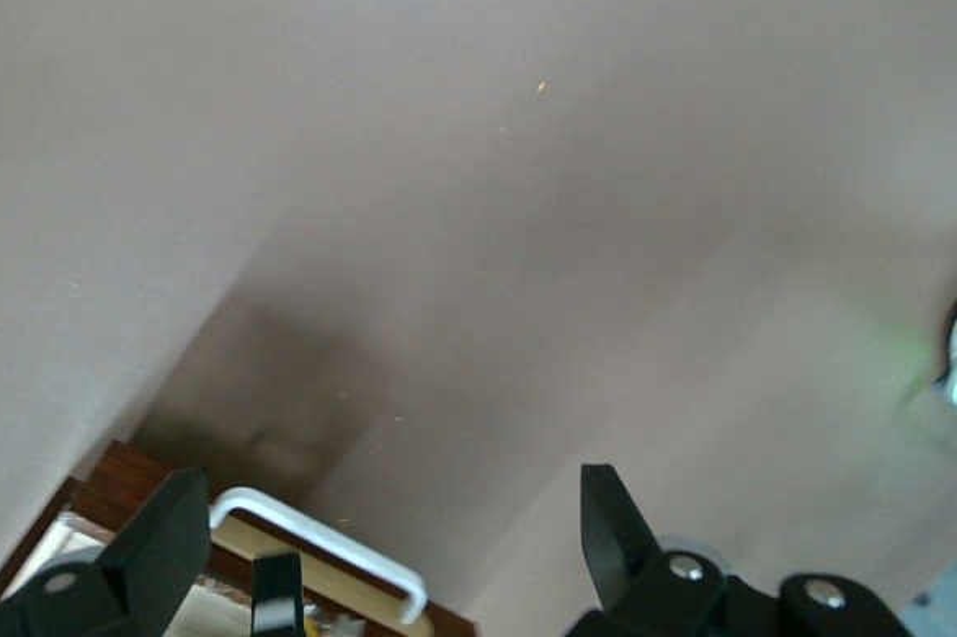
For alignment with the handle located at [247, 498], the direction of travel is left.
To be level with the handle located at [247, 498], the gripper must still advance 240 mm.
